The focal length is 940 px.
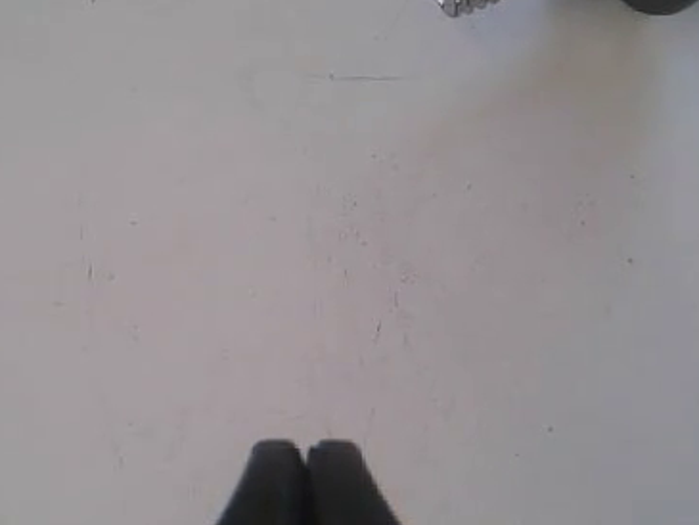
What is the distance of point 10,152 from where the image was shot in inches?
16.40

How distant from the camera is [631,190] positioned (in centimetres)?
41.5

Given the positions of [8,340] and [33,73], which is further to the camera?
[33,73]

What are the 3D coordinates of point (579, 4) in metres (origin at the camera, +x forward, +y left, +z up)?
(0.460, -0.109, 0.123)

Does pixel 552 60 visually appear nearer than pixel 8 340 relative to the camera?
No

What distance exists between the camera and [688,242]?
1.330 ft

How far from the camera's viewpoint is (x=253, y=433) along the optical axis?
362 mm

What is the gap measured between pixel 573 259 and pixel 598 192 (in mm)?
35

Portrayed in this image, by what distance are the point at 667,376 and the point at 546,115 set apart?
12.7 centimetres

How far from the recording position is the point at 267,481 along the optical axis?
0.103m

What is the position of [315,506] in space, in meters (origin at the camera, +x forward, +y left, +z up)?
(0.097, 0.004, -0.025)

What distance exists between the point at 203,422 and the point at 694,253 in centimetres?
21.3

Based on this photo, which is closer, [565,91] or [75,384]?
[75,384]

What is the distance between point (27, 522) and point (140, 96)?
0.640 ft

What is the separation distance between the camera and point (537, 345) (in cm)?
38.4

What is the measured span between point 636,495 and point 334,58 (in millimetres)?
231

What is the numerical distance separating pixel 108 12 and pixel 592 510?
0.312 meters

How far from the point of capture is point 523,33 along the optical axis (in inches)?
17.77

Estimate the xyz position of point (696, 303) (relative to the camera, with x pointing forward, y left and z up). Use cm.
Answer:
(39.4, -14.0, -1.7)

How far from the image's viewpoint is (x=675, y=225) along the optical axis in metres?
0.409

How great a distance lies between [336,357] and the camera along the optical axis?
37.7 centimetres
